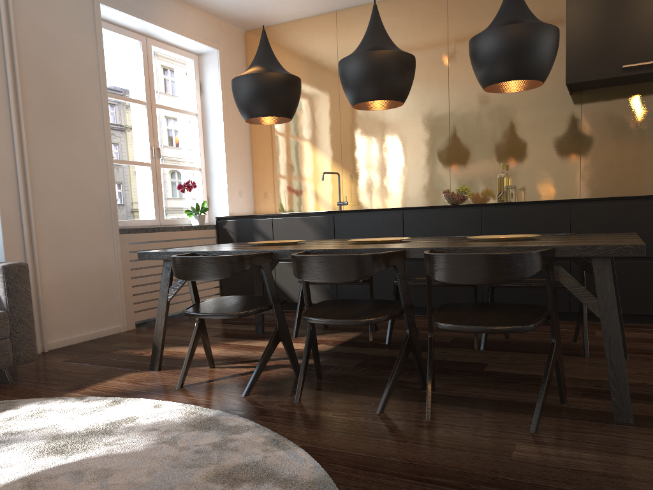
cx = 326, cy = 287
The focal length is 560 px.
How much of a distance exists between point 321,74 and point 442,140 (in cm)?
141

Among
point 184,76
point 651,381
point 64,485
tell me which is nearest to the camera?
point 64,485

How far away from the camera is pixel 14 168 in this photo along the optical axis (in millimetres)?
3652

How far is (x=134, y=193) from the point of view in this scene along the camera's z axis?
56.5 m

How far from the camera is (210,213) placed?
576cm

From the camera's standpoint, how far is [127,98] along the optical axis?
4799mm

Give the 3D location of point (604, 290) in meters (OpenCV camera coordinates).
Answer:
(1.07, 0.01, 2.18)

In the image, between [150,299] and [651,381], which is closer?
[651,381]

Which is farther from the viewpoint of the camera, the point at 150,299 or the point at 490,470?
the point at 150,299

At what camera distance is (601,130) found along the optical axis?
449cm

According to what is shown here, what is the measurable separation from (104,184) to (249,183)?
1925mm

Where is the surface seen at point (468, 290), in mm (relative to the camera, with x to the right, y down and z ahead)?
(1114, 25, 4428)

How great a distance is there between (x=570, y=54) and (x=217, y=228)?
10.9 feet

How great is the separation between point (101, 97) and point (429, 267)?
3238 millimetres

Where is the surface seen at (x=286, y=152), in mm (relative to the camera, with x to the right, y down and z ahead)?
(-411, -1387, 5811)

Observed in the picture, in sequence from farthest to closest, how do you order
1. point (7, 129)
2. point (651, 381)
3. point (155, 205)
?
point (155, 205) → point (7, 129) → point (651, 381)

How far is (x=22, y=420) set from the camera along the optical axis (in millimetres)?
2423

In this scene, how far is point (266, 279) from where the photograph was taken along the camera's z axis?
2.75 m

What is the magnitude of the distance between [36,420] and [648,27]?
4424 mm

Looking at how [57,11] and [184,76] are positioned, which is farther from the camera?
[184,76]

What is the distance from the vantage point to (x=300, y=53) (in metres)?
5.60

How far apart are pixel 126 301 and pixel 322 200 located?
2.20 meters

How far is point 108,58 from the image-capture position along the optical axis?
20733 millimetres
